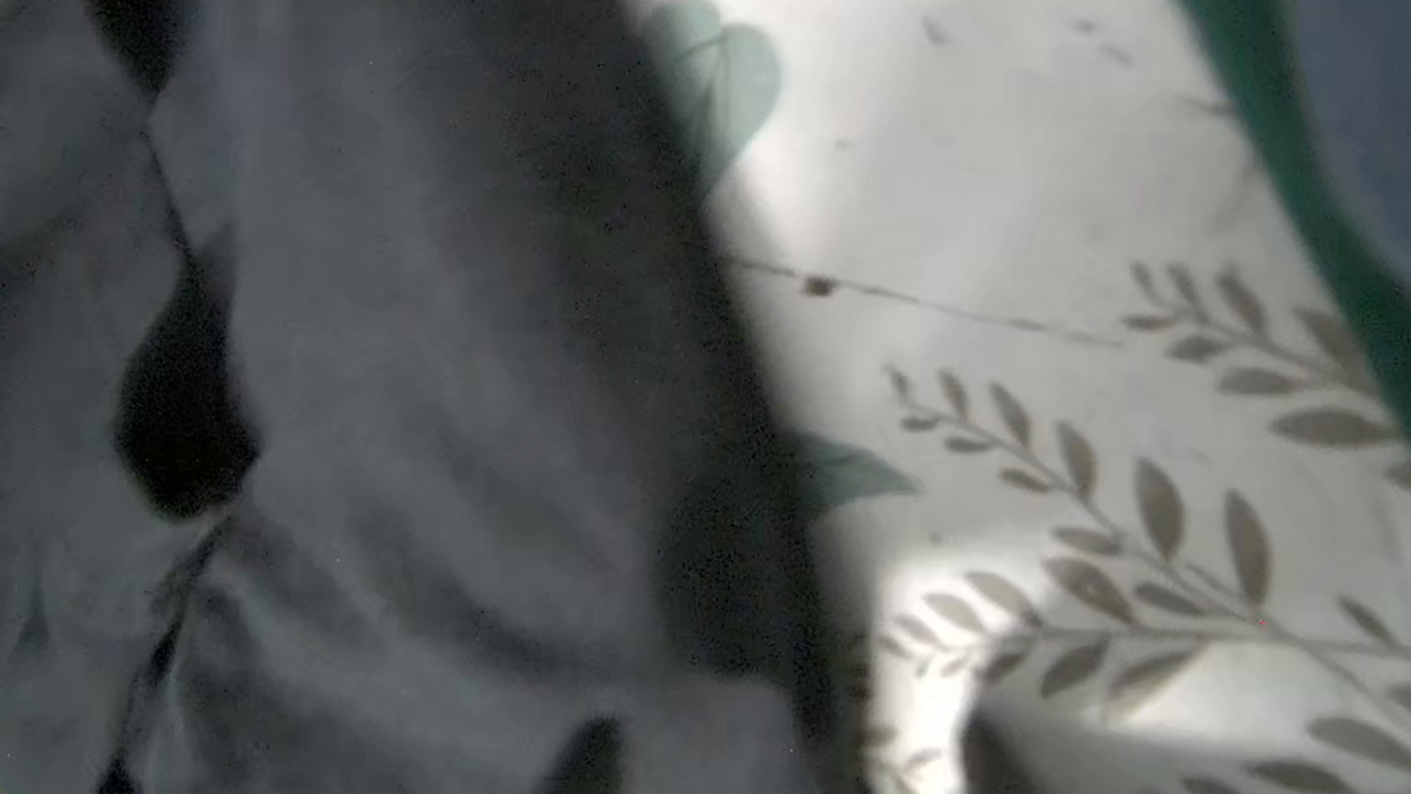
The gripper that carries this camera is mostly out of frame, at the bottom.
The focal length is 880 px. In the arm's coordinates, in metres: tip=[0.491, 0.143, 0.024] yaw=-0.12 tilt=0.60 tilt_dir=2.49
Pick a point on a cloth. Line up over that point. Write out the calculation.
Cloth: pixel (246, 241)
Where the gripper would land: (800, 748)
Gap right in the picture ~ -0.070 m
Gap up in the picture ~ 0.050 m
Picture right, in the arm's axes = (cos(yaw), sin(yaw)) = (cos(-0.12), sin(-0.12)) = (0.993, -0.120)
Picture up, in the arm's axes = (-sin(yaw), cos(yaw)) = (0.120, 0.993)
Move = gap right * picture right + gap up * picture up = -0.070 * (0.993, -0.120) + 0.050 * (0.120, 0.993) = (-0.064, 0.058) m
Goal = tip + move = (0.491, 0.143) + (-0.064, 0.058) = (0.427, 0.201) m
Length of the move = sqrt((-0.064)**2 + 0.058**2) = 0.086 m
Already lined up (within 0.02 m)? 0.086 >= 0.02, so no
